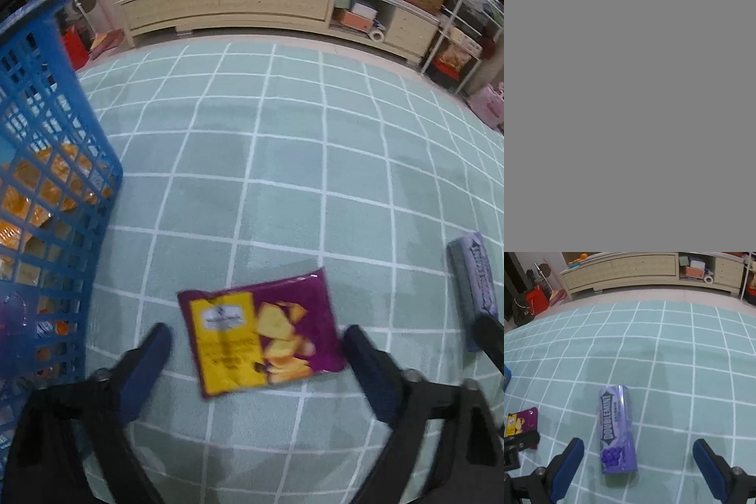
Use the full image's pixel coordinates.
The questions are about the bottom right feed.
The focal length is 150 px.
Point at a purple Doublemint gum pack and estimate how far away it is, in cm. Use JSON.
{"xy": [617, 428], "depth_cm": 12.6}
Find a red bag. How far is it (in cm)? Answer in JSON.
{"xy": [536, 299], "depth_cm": 115.7}
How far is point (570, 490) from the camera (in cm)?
12.3
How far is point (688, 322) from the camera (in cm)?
19.8
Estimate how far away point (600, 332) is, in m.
0.21
